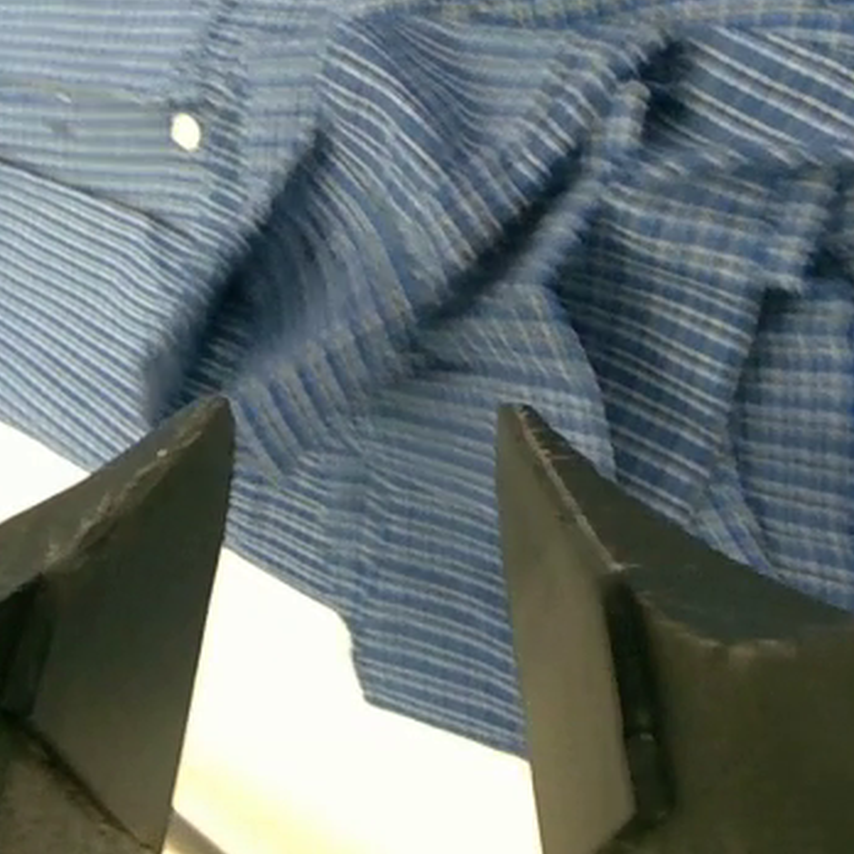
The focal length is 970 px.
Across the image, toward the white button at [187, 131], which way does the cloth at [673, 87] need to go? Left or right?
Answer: left
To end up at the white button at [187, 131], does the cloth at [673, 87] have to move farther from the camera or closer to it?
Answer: farther
